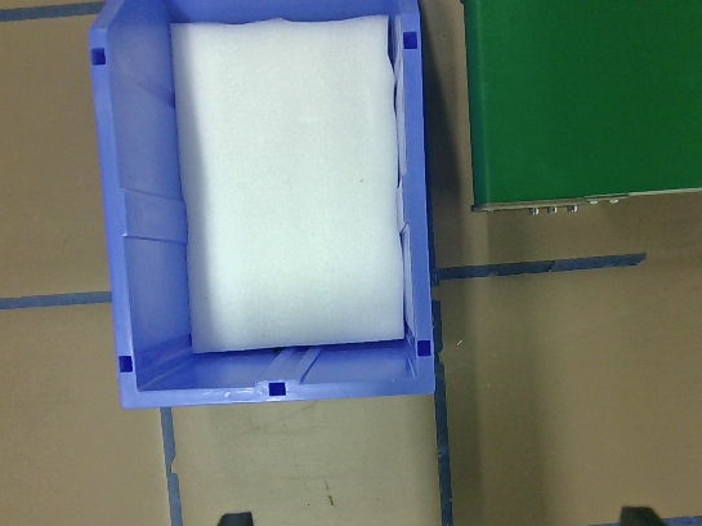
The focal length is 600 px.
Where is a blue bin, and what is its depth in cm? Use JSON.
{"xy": [160, 373], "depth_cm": 41.9}
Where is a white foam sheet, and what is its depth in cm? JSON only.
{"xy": [286, 119], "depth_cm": 47.1}
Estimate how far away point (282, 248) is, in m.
0.479
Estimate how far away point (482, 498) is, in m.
0.535
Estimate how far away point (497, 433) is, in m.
0.530
